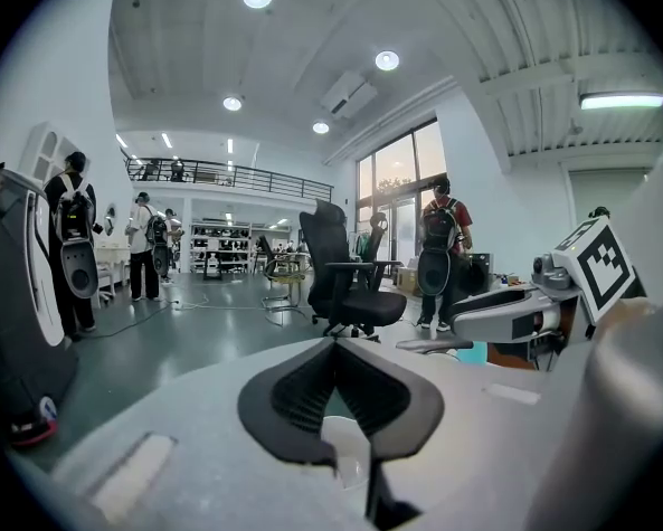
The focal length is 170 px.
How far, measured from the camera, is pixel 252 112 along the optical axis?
3.689m

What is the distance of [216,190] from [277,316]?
4442mm

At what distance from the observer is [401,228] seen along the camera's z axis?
173.07 inches

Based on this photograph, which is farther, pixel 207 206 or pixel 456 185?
pixel 207 206

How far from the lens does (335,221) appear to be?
127.3 cm

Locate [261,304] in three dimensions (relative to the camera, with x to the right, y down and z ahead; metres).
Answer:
(-1.003, 0.567, 2.291)

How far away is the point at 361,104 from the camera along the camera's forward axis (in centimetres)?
352.7

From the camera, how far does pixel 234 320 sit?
5.577 ft

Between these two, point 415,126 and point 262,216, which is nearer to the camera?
point 415,126

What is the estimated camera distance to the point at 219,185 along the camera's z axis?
163.75 inches

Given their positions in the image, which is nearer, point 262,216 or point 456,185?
point 456,185

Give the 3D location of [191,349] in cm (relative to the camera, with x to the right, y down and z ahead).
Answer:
(-110.4, 68.2, 104.7)

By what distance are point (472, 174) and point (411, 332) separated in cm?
321.6

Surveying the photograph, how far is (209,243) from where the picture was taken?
11.835 feet

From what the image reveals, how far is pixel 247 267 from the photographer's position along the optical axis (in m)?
5.233

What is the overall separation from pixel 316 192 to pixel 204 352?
598.1cm

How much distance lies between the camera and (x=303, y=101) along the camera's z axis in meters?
3.677

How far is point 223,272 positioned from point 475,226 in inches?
258.94

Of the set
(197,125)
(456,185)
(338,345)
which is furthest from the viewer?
(197,125)

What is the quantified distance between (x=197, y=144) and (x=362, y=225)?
629.2 centimetres

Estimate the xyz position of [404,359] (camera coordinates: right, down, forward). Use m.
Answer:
(0.036, 0.047, 0.074)

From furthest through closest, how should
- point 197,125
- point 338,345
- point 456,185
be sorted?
1. point 197,125
2. point 456,185
3. point 338,345

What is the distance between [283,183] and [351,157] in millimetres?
2687
